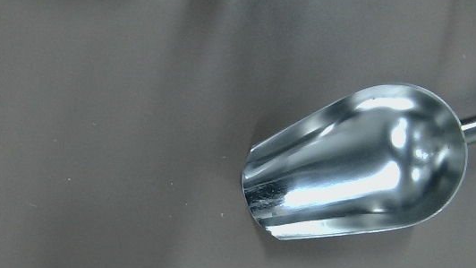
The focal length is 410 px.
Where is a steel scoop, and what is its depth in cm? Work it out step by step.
Pixel: (375, 162)
Edges: (244, 171), (466, 149)
Apparent span = √((466 - 244)² + (171 - 149)²) = 223 px
Physical span ≈ 15.0 cm
Depth = focal length · physical span / apparent span = 410 · 15.0 / 223 = 27.6 cm
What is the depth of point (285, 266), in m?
0.311
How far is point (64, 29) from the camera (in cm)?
30.6
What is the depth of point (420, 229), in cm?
31.6
